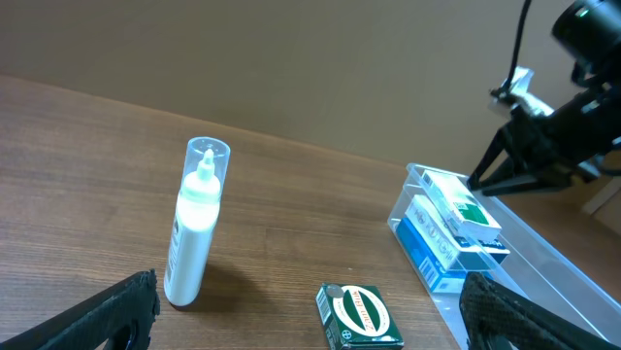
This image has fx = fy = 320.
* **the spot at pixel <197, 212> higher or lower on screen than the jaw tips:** higher
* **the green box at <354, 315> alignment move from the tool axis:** 3.9 centimetres to the right, 16.4 centimetres down
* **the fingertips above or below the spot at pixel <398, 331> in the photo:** above
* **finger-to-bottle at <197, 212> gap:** 14.7 centimetres
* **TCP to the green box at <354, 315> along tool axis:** 12.7 centimetres
